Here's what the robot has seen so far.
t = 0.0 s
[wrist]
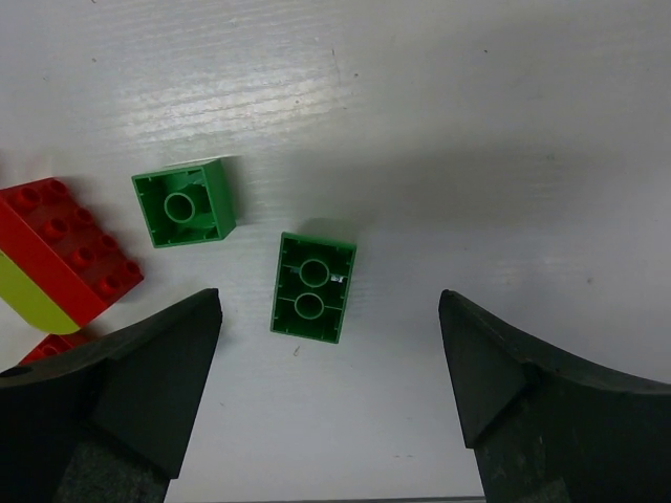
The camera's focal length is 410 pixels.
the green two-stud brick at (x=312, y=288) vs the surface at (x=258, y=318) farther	The surface at (x=258, y=318)
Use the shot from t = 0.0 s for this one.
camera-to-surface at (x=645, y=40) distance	16 cm
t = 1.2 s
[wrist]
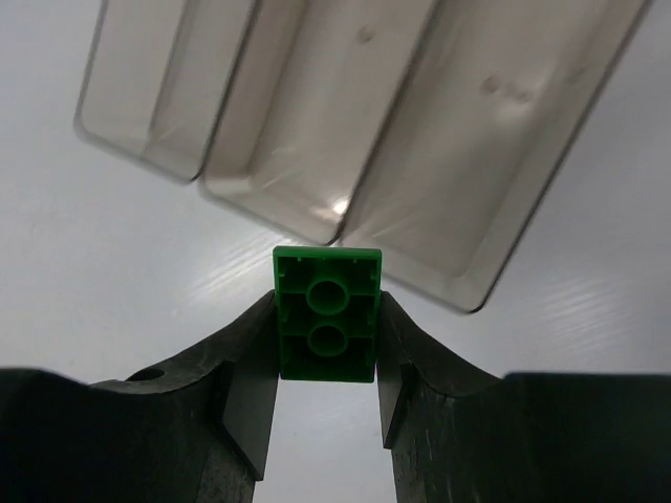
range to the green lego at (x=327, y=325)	13 cm
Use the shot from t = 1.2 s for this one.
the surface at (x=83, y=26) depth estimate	27 cm
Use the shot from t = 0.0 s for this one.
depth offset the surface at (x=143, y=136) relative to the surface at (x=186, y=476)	-7 cm
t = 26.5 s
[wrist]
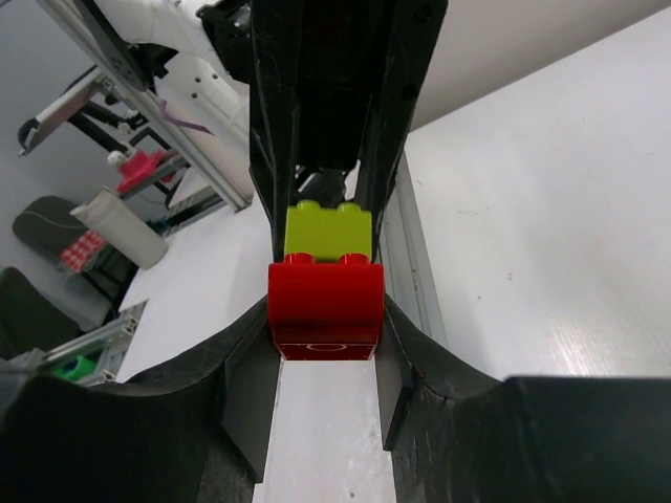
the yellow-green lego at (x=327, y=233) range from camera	15 cm
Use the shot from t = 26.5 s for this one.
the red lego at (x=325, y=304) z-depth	12 cm
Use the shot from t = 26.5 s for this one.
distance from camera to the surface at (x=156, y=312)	79 cm
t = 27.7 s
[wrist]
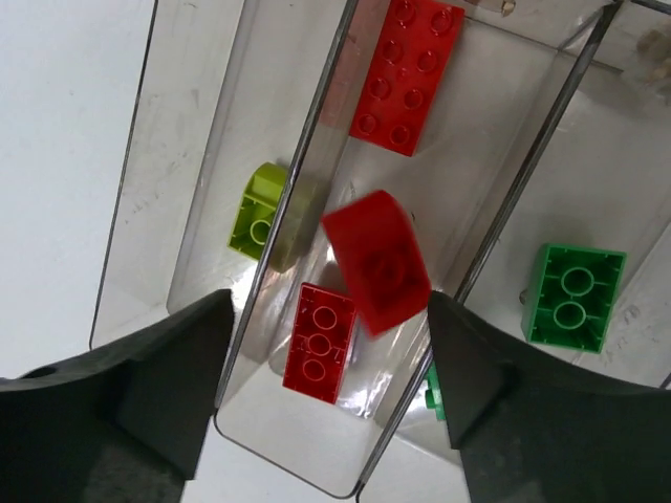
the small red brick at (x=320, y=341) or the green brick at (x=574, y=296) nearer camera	The green brick
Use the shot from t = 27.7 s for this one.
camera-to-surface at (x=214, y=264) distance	25 cm
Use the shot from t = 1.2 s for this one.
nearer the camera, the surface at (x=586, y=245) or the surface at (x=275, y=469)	The surface at (x=586, y=245)
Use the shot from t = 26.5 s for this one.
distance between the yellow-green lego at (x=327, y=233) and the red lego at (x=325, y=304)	4 cm
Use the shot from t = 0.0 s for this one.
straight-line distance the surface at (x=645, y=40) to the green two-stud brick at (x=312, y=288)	16 cm
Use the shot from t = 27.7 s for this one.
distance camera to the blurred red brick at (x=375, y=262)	18 cm
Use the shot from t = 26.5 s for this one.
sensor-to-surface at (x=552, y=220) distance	46 cm
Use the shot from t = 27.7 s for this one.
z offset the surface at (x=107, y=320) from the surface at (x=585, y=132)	3 cm
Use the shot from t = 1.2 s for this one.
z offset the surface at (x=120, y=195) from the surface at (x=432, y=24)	6 cm
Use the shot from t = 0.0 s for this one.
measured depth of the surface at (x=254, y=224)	19 cm
